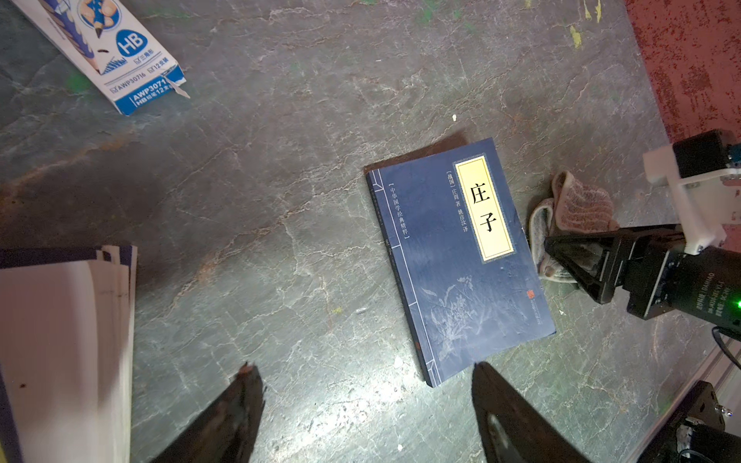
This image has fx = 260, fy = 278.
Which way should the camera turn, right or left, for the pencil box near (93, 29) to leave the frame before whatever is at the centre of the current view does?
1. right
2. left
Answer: 1
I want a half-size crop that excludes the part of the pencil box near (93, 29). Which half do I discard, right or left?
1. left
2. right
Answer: 1
